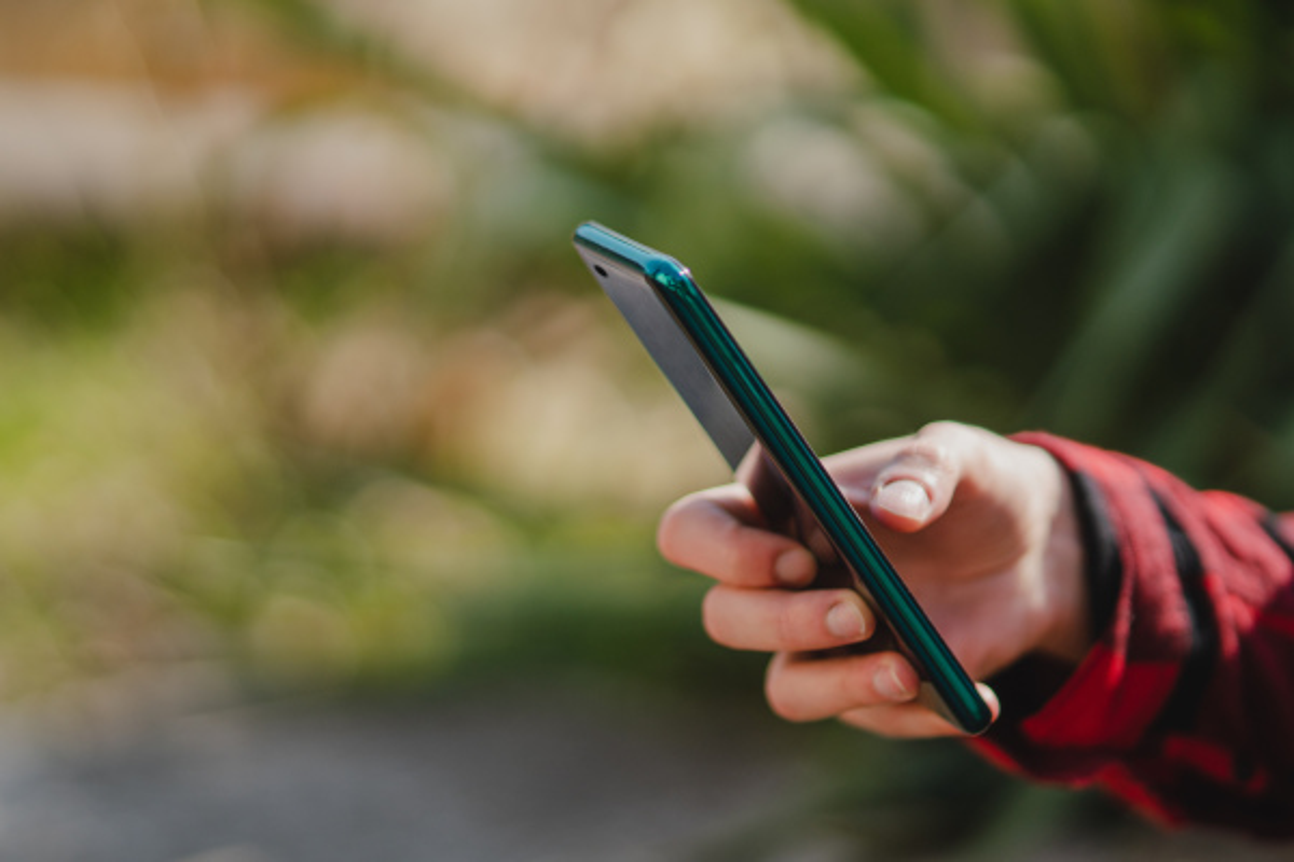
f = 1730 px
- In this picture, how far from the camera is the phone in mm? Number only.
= 403
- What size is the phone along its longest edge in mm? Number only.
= 153
